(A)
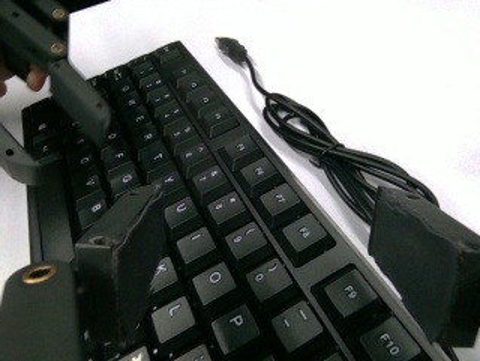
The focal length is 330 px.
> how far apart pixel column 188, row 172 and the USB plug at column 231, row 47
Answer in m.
0.134 meters
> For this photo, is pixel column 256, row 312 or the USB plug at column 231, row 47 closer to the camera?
Pixel column 256, row 312
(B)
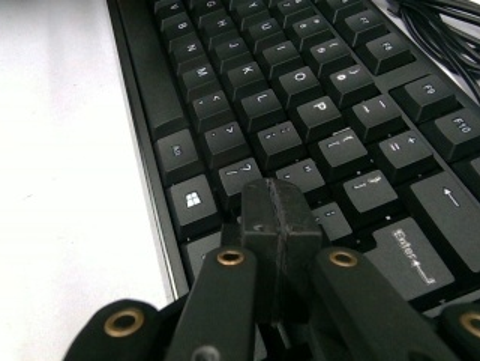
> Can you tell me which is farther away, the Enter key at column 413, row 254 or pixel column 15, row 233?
Pixel column 15, row 233
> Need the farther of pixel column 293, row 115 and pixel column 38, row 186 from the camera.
Pixel column 38, row 186
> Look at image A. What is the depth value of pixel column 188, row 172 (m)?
0.164 meters
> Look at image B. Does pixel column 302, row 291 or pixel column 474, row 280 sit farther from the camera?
Pixel column 474, row 280
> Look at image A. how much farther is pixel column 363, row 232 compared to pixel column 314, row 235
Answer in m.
0.021 meters
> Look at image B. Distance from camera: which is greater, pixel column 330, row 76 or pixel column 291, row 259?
Pixel column 330, row 76
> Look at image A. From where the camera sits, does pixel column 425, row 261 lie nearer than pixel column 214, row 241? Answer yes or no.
Yes
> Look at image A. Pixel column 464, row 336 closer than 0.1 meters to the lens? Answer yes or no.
Yes
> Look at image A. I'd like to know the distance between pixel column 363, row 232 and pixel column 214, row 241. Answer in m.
0.069 meters
